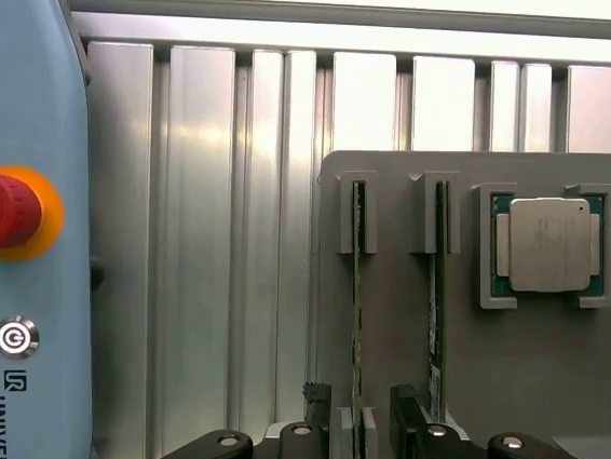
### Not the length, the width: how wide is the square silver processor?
39 millimetres.

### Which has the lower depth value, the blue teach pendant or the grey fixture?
The blue teach pendant.

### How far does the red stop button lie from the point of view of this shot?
151 millimetres.

